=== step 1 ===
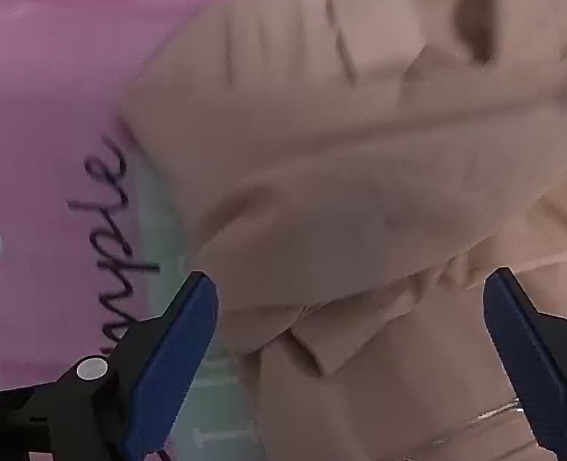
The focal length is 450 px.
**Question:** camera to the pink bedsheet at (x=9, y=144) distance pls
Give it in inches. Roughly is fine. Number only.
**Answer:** 8

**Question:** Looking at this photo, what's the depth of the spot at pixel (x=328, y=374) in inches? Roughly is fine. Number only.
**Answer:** 7

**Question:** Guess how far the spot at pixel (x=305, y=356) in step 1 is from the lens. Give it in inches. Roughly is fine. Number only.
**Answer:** 7

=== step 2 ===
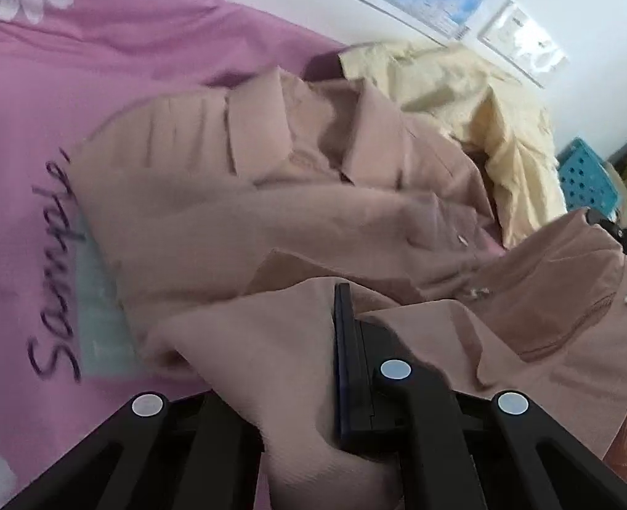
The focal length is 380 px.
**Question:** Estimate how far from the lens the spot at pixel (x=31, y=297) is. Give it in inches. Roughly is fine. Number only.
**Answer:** 8

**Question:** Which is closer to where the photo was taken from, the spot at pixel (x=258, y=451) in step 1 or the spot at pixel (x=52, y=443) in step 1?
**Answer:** spot at pixel (x=52, y=443) in step 1

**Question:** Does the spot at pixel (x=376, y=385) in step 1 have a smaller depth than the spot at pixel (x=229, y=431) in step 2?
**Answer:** Nope

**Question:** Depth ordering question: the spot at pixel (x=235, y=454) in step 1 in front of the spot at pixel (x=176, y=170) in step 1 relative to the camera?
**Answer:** Yep

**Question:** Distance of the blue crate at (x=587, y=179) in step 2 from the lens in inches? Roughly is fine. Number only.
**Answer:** 31

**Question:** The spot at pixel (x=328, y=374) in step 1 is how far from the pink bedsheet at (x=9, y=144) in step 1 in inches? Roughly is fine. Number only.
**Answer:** 8

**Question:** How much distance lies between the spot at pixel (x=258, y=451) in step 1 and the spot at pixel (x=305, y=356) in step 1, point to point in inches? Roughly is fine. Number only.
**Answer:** 2

